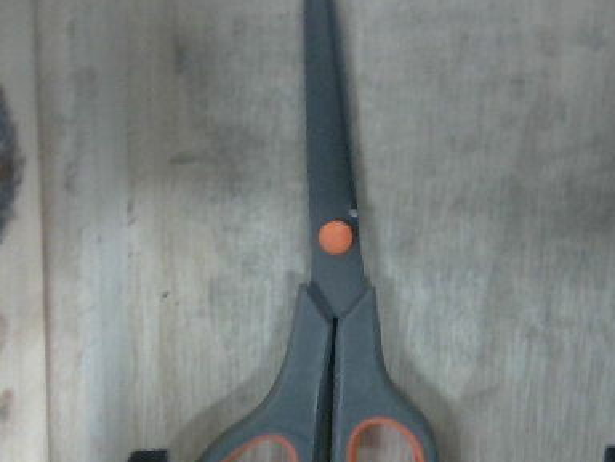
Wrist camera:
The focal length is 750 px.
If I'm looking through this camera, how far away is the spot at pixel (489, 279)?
About 215 mm

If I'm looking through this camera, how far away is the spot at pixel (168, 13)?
About 211 mm

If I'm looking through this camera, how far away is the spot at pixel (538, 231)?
About 213 mm

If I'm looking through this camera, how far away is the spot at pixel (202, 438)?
About 225 mm

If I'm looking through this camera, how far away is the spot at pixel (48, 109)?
About 185 mm

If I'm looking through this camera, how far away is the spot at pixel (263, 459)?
About 224 mm

